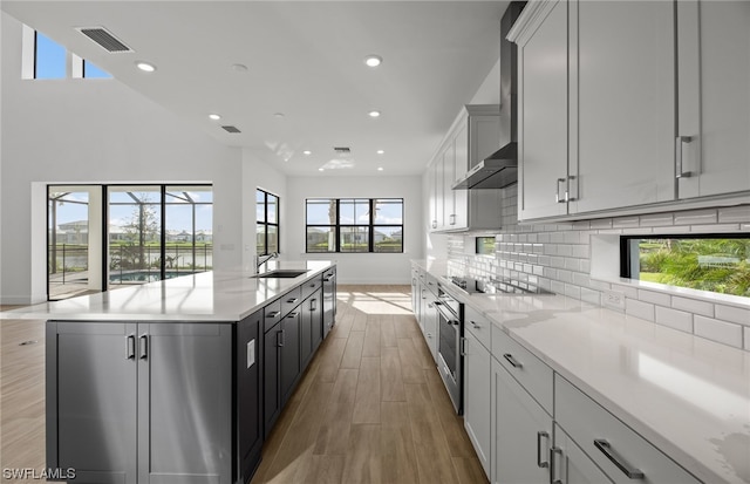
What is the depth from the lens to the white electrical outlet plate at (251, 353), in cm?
168.7
